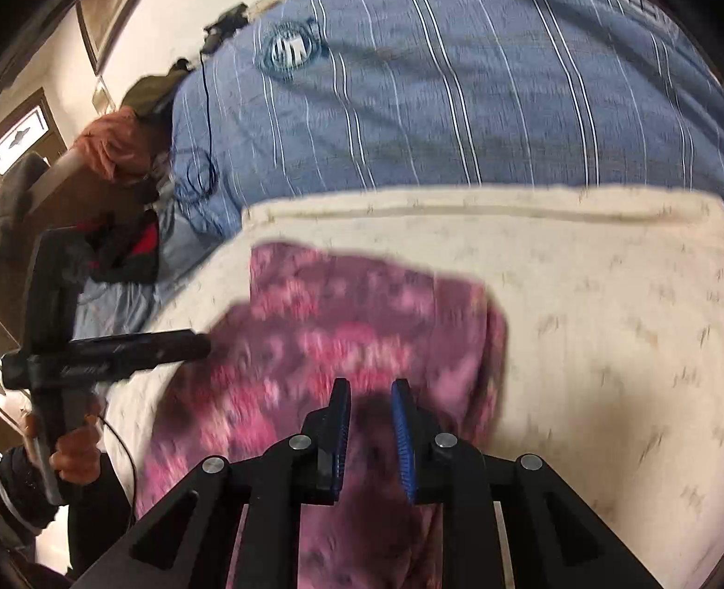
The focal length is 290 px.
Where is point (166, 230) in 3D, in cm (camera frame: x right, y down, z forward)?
(-45.5, -15.7, 54.3)

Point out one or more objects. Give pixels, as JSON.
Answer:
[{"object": "cream cloth", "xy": [616, 296]}, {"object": "cable", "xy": [197, 170]}]

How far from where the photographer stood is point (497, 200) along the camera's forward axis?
0.921 ft

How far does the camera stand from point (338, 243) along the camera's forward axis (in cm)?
32.8

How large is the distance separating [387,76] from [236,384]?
364mm

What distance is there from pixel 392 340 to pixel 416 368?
2.2cm

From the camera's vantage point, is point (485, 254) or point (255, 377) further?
point (485, 254)

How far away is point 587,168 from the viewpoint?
211 mm

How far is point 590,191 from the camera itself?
0.215 m

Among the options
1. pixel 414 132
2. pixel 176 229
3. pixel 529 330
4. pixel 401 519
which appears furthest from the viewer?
pixel 176 229

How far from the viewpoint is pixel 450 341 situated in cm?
14.4

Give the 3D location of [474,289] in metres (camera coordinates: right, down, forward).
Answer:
(0.067, -0.003, 0.162)

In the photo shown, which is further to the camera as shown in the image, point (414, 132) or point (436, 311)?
point (414, 132)

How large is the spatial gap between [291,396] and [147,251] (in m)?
0.574

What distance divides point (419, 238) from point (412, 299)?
0.131 m

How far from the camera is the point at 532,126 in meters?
0.224

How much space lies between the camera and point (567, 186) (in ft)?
0.767

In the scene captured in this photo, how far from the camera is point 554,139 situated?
0.714 ft
